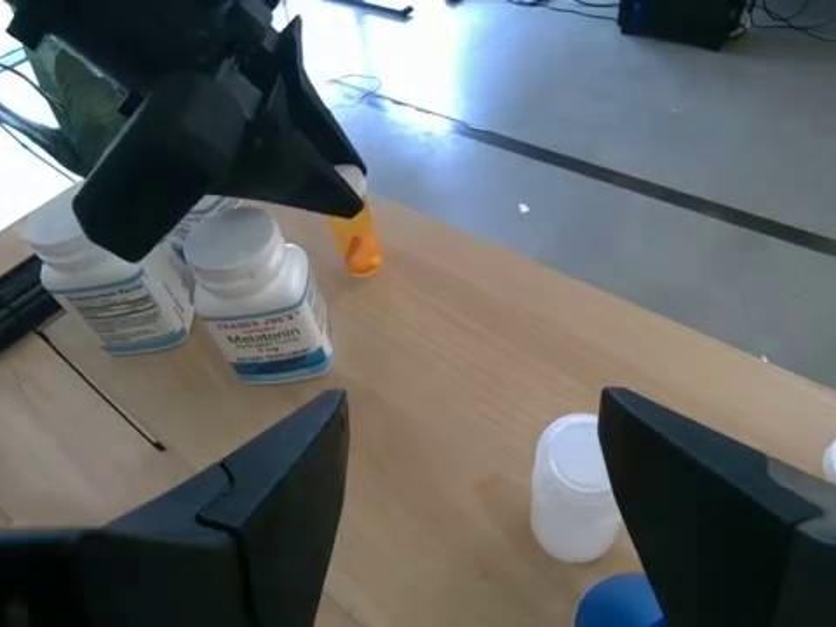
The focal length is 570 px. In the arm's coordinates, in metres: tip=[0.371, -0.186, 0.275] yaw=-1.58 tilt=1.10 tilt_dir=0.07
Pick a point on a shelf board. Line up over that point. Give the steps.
Shelf board: at (366, 366)
Where the gripper would land: (511, 608)
Error right in the picture ≈ -0.062 m
Error up in the picture ≈ 0.111 m
Picture right, in the arm's axes = (cos(yaw), sin(yaw)) = (cos(-1.58), sin(-1.58)) = (-0.009, -1.000)
Picture up, in the arm's axes = (-sin(yaw), cos(yaw)) = (1.000, -0.009)
Move = error right × picture right + error up × picture up = -0.062 × (-0.009, -1.000) + 0.111 × (1.000, -0.009) = (0.112, 0.061) m
Goal = tip + move = (0.371, -0.186) + (0.112, 0.061) = (0.483, -0.125) m
Distance to move = √(0.112² + 0.061²) = 0.128 m
Lined up before moving (within 0.02 m)? 0.128 ≥ 0.02, so no
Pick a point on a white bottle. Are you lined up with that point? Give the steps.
White bottle: at (575, 493)
Where the gripper would land: (511, 608)
Error right in the picture ≈ 0.023 m
Error up in the picture ≈ 0.016 m
Picture right, in the arm's axes = (cos(yaw), sin(yaw)) = (cos(-1.58), sin(-1.58)) = (-0.009, -1.000)
Picture up, in the arm's axes = (-sin(yaw), cos(yaw)) = (1.000, -0.009)
Move = error right × picture right + error up × picture up = 0.023 × (-0.009, -1.000) + 0.016 × (1.000, -0.009) = (0.016, -0.023) m
Goal = tip + move = (0.371, -0.186) + (0.016, -0.023) = (0.387, -0.209) m
Distance to move = √(0.016² + (-0.023)²) = 0.028 m
Lined up (within 0.02 m)? 0.028 ≥ 0.02, so no
